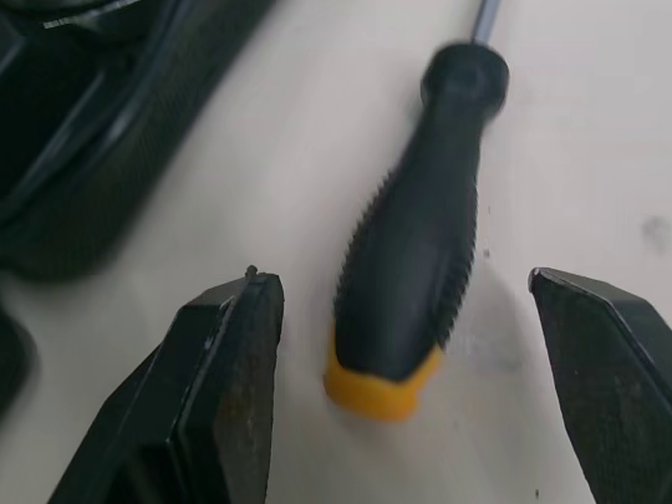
### How far is pixel (357,411) from me, looking through this camera?
0.091m

### How far is pixel (444,13) from me, looking through this camera?
0.133m

### How far is pixel (381,107) from me, looking through this camera?
0.124m

### How far is pixel (327,352) from me, looking through this camera?
0.099m

